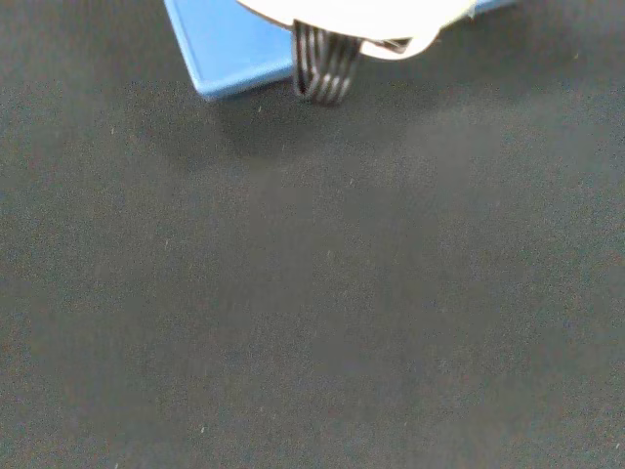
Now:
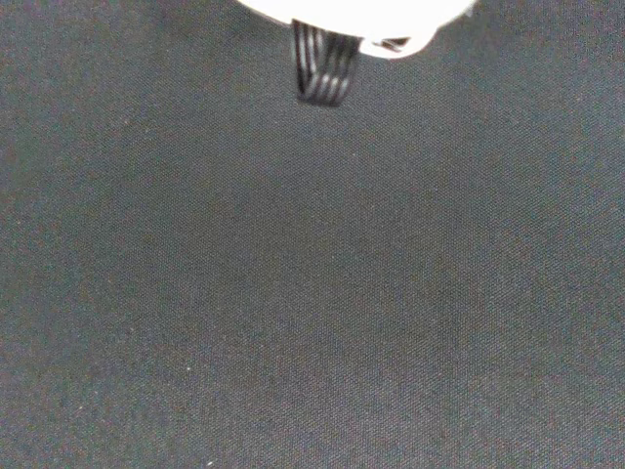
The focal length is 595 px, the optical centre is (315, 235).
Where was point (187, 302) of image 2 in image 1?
[197, 372]
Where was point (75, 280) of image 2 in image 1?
[106, 359]
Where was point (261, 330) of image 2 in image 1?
[258, 393]
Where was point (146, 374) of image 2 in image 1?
[165, 434]
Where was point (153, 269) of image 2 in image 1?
[169, 346]
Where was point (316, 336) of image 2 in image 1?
[303, 395]
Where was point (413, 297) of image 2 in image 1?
[380, 359]
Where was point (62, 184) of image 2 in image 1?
[95, 281]
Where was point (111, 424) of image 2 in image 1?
out of view
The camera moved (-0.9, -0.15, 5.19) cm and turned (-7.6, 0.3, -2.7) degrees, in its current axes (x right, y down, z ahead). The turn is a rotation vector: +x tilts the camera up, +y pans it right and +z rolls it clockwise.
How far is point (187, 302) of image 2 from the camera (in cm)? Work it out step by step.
Same point in image 1: (197, 372)
Lens distortion: small
Without the rotation = (197, 372) rotated by (7.6, -0.3, 2.7) degrees = (192, 285)
Shift in y = 285 - 302 = -17 px
Pixels from centre = 285 - 235 = 50 px
Depth = (focal length * move down - pixels from centre * move ahead) / shift = (595 * (-0.15) - 50 * 5.19) / (-17) = (-89.25 - 259.5) / (-17) = -348.75 / (-17) = 20.5 cm
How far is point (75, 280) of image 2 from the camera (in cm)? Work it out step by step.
Same point in image 1: (106, 359)
Lens distortion: small
Without the rotation = (106, 359) rotated by (7.6, -0.3, 2.7) degrees = (102, 269)
Shift in x = 102 - 75 = 27 px
Pixels from centre = 102 - 315 = -213 px
Depth = (focal length * move right - pixels from centre * move ahead) / shift = (595 * (-0.9) - (-213) * 5.19) / 27 = (-535.5 - (-1105.47)) / 27 = 569.97 / 27 = 21.1 cm
